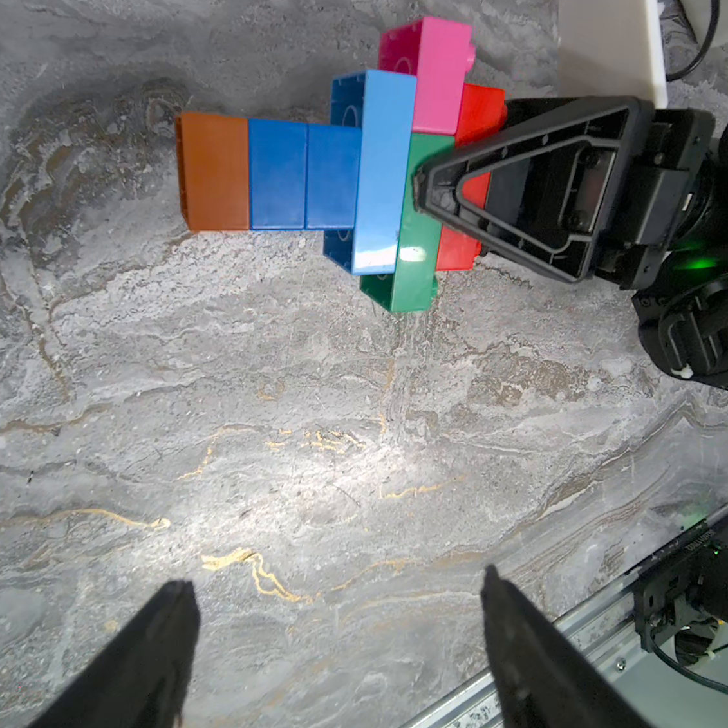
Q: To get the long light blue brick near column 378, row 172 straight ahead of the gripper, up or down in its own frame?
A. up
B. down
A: A
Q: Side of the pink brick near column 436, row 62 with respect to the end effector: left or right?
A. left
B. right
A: B
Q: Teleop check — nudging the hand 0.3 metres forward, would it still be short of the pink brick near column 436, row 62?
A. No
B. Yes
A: A
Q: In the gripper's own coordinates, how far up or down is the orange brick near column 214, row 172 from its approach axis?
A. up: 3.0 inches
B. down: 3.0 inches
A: A
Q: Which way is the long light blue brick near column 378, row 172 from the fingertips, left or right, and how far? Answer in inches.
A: right: 0.5 inches
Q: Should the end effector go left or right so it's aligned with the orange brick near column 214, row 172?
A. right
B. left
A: B
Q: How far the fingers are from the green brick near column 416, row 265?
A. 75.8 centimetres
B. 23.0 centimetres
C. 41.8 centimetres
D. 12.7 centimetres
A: D
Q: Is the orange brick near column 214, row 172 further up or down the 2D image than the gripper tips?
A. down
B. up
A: B
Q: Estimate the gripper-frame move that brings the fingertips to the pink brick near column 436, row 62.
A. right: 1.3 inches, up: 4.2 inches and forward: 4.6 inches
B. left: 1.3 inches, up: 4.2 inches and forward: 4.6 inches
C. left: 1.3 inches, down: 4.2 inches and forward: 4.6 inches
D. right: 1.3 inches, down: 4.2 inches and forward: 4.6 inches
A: A
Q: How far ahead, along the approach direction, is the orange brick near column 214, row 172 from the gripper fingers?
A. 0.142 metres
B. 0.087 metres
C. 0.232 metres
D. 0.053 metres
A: B
